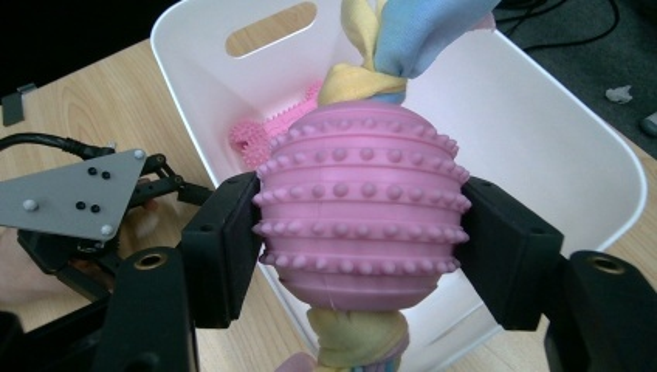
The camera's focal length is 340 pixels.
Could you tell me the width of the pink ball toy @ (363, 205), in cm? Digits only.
5.1
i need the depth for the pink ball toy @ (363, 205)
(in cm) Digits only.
7.1
